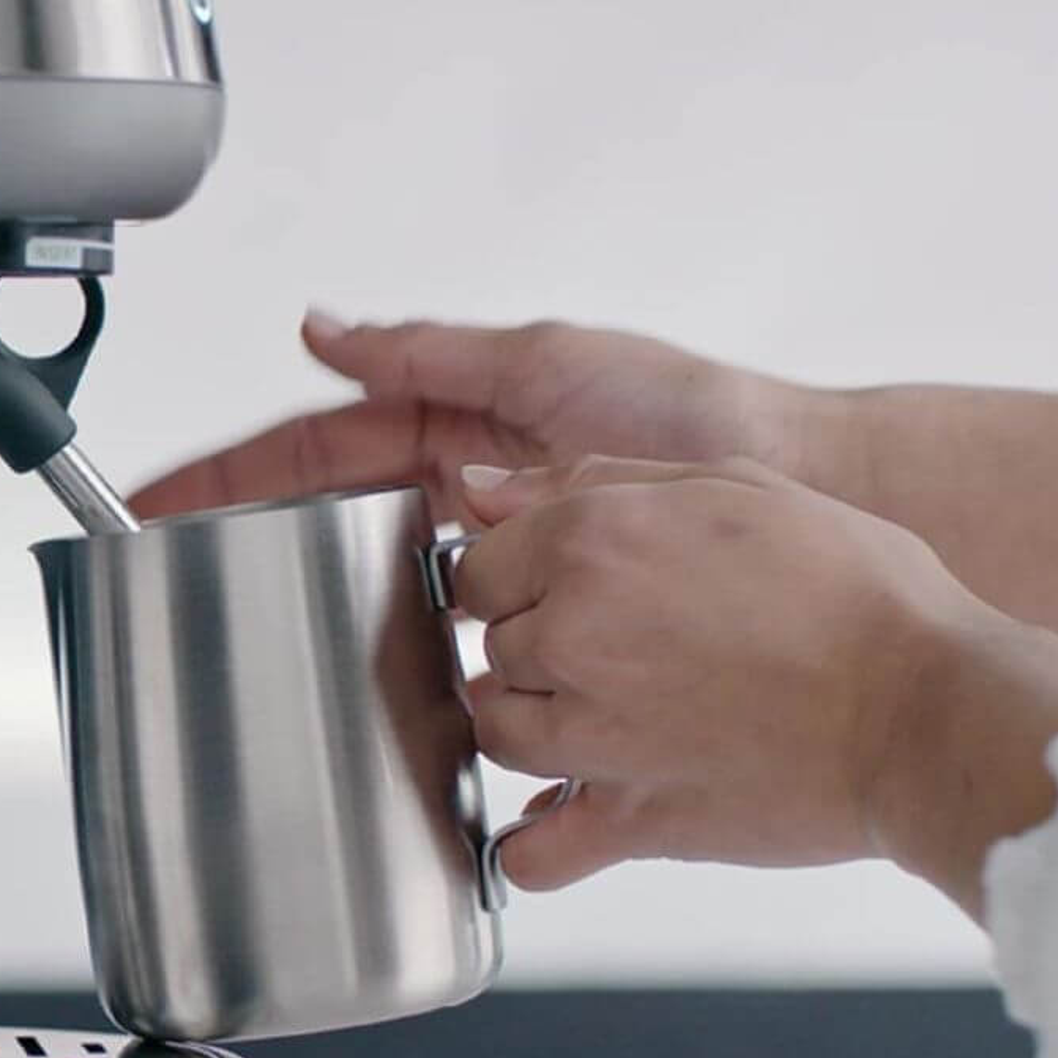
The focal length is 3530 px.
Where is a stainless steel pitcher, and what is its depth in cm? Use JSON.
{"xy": [270, 771], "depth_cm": 66.5}
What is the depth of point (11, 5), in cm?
65.5
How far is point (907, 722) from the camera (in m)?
0.662
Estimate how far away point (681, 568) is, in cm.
70.4
